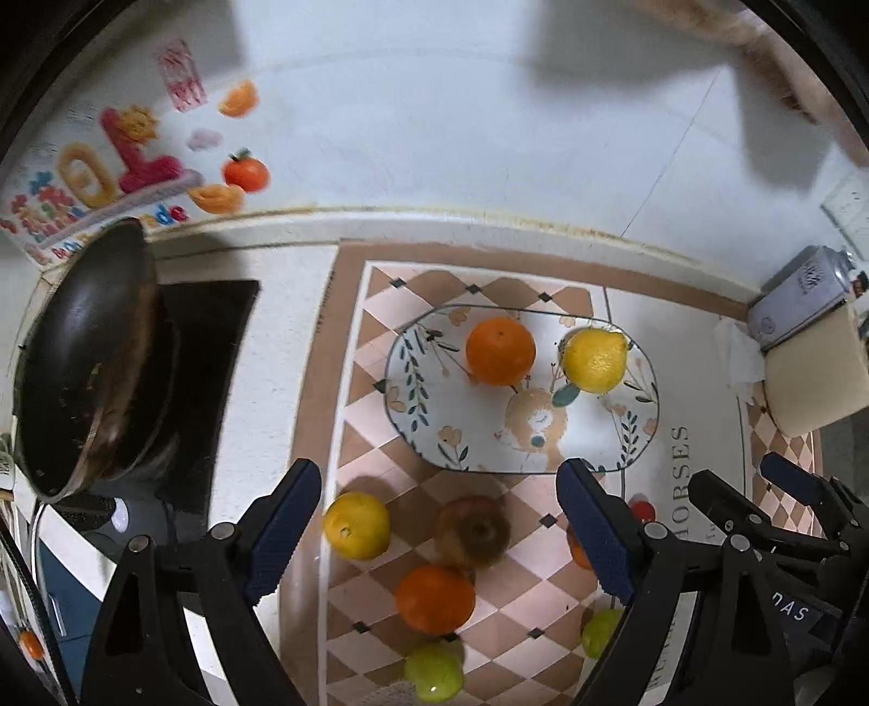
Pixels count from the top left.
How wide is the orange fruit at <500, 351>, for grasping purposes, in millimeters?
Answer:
~62 mm.
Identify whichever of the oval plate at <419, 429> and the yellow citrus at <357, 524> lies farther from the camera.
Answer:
The oval plate.
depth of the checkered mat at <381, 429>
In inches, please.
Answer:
~11.8 in.
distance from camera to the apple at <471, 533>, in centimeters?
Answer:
~22.2 cm.
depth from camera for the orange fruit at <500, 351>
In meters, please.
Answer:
~0.273 m.
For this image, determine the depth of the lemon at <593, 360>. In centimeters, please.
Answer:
~26.6 cm.
